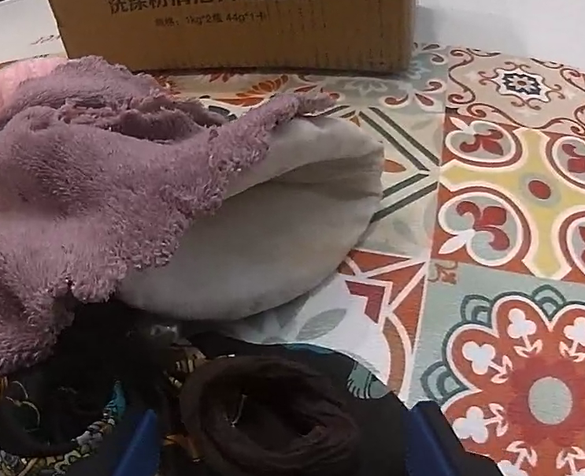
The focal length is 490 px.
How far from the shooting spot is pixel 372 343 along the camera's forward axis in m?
0.15

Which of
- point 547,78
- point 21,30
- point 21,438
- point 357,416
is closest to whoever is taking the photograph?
point 21,438

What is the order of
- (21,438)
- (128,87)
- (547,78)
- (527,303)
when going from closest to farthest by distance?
(21,438) → (527,303) → (128,87) → (547,78)

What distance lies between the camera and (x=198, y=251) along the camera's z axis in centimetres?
13.2

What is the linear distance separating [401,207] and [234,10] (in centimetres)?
15.2

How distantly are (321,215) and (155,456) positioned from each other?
0.312 ft

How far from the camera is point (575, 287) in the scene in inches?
6.15

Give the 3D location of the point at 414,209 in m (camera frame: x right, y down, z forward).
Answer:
(0.049, -0.012, 0.192)

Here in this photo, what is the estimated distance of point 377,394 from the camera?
0.450 ft

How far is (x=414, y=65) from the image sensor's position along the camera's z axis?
0.908ft

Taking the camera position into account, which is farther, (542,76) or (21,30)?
(21,30)

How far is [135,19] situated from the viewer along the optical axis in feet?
0.89

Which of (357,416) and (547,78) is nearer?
(357,416)

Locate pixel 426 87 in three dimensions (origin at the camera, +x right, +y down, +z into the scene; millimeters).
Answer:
(75, -85, 257)

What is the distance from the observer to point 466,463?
8.5 cm

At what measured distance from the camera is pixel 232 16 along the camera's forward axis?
0.843 ft

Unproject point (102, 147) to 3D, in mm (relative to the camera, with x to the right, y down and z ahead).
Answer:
(-53, -26, 128)

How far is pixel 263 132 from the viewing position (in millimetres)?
127

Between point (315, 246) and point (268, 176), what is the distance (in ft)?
0.13

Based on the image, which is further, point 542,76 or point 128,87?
point 542,76

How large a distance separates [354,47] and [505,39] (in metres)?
0.13

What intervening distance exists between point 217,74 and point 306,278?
0.18 metres

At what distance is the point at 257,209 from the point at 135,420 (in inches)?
2.73
